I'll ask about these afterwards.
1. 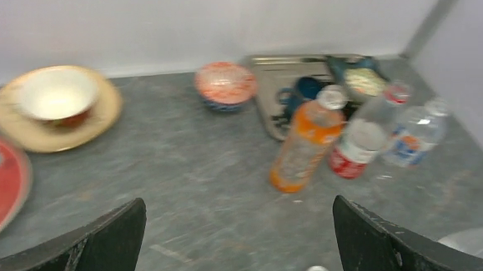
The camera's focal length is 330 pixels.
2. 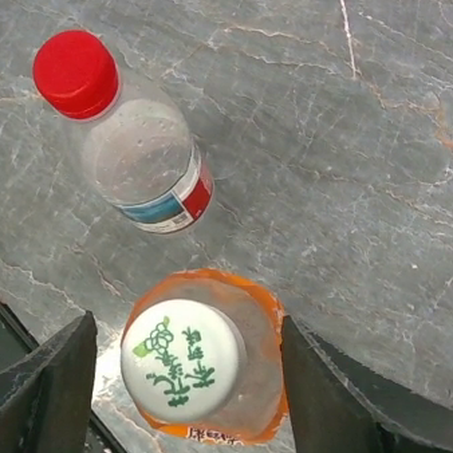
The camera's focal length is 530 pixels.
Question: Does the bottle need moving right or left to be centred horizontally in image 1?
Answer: left

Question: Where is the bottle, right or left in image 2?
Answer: left

